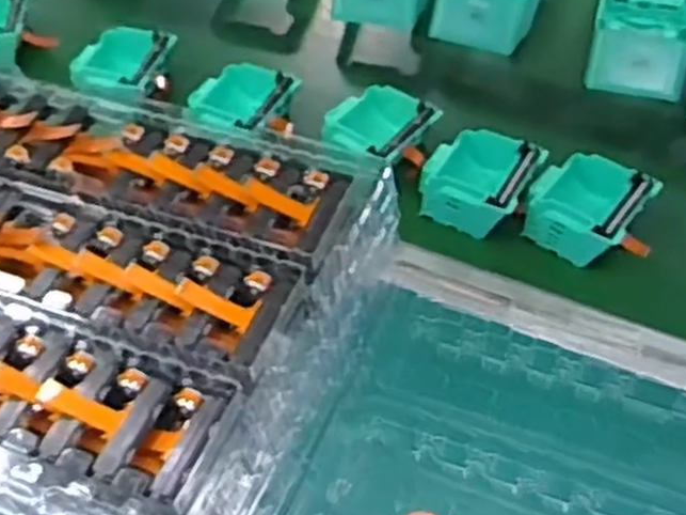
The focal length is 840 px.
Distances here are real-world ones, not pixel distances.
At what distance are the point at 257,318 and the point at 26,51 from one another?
497 mm

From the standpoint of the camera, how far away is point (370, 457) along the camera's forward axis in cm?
51.0

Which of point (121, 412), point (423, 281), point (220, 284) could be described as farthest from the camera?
point (423, 281)

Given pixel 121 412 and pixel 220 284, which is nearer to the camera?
pixel 121 412

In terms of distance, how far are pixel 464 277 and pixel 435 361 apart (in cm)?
7.5

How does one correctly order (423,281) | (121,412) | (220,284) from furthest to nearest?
(423,281)
(220,284)
(121,412)

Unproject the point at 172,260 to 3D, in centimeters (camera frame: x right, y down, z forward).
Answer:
(-10.0, 0.3, 50.0)

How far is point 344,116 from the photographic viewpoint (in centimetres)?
68.4

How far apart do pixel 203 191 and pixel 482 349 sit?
0.686ft

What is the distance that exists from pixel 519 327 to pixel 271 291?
177 millimetres

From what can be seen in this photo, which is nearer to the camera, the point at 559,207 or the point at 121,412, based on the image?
the point at 121,412

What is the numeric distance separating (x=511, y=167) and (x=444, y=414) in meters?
0.217

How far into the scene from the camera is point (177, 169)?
1.765 ft

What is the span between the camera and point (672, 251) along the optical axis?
0.620 metres

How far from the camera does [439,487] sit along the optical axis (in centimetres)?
49.8

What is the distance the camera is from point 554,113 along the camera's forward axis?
72.6cm

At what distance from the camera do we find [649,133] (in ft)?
2.294

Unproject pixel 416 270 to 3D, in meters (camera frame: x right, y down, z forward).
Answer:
(0.054, 0.011, 0.601)

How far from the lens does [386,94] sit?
2.312ft

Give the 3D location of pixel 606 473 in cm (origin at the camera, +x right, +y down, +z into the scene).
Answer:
(16.2, 13.3, 49.4)

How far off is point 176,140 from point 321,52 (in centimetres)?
28.7

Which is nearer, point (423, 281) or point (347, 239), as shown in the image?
point (347, 239)

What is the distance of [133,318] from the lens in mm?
476
